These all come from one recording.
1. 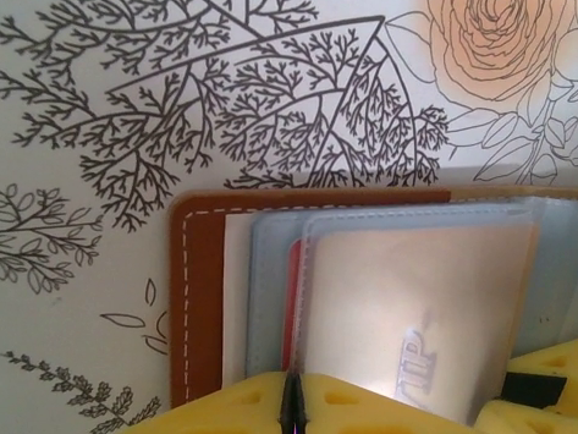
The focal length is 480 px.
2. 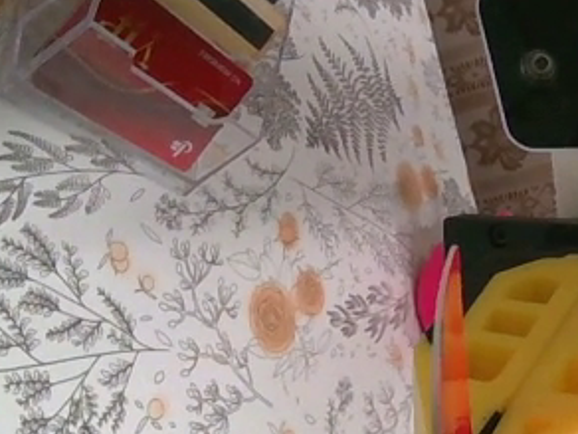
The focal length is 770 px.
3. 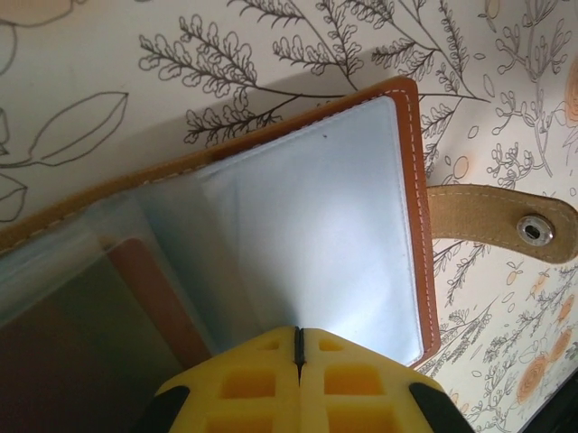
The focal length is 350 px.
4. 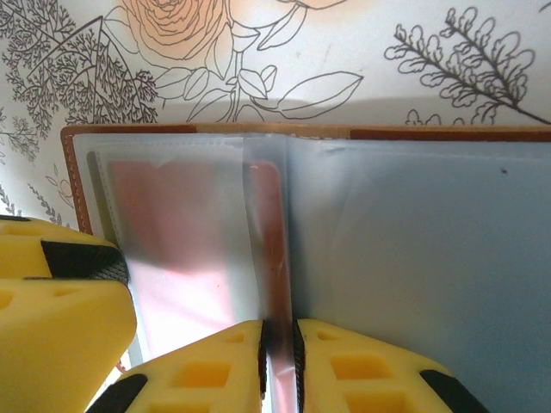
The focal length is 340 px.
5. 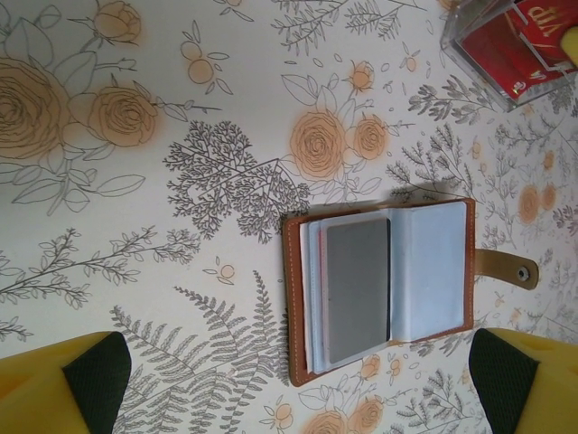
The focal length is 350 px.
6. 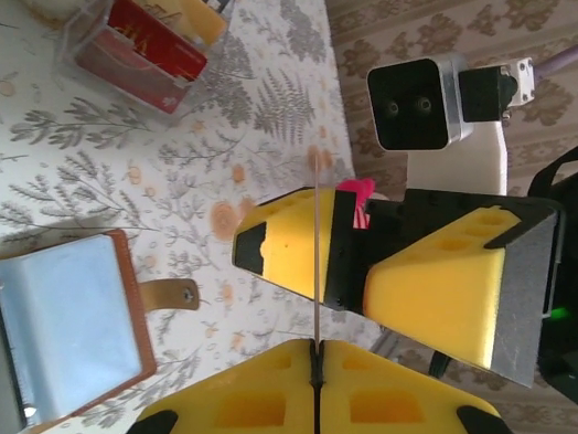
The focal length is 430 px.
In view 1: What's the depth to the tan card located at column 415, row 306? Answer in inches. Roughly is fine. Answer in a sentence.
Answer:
The photo places the tan card located at column 415, row 306 at a depth of 4 inches.
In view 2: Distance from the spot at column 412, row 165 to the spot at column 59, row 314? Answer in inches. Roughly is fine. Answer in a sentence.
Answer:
The segment joining the spot at column 59, row 314 and the spot at column 412, row 165 has a length of 14 inches.
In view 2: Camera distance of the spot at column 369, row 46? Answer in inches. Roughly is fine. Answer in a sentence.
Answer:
The camera sees the spot at column 369, row 46 at a depth of 23 inches.
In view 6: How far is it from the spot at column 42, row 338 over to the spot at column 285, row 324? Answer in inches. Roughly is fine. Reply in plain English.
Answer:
Straight-line distance, the spot at column 42, row 338 to the spot at column 285, row 324: 11 inches.
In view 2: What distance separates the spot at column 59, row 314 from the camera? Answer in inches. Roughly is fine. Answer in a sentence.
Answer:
Seen from the camera, the spot at column 59, row 314 lies at a depth of 13 inches.
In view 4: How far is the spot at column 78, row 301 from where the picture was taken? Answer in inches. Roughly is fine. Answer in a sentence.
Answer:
The spot at column 78, row 301 is at a depth of 3 inches.
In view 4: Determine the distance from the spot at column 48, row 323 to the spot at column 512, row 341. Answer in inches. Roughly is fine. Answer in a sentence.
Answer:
The Euclidean distance from the spot at column 48, row 323 to the spot at column 512, row 341 measures 4 inches.
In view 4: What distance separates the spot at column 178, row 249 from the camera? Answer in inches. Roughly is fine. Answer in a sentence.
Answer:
The depth of the spot at column 178, row 249 is 4 inches.
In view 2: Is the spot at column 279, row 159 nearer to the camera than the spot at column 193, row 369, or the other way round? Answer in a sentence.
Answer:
Of the spot at column 193, row 369 and the spot at column 279, row 159, the camera is closer to the spot at column 193, row 369.
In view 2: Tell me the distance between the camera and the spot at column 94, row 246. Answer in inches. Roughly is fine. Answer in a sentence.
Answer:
Looking through the camera, the spot at column 94, row 246 is about 13 inches away.
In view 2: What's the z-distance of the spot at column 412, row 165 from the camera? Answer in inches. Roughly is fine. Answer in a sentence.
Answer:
Looking through the camera, the spot at column 412, row 165 is about 24 inches away.
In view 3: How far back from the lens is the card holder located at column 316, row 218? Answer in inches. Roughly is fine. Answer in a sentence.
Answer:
The card holder located at column 316, row 218 lies at roughly 3 inches from the camera.
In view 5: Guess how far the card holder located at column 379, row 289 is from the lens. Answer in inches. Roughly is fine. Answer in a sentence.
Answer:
The range from the camera to the card holder located at column 379, row 289 is 9 inches.
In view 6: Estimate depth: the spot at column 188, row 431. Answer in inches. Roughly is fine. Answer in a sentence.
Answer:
From where the picture was taken, the spot at column 188, row 431 is about 2 inches away.
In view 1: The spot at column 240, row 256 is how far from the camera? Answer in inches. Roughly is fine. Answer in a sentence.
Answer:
The spot at column 240, row 256 has a depth from the camera of 3 inches.
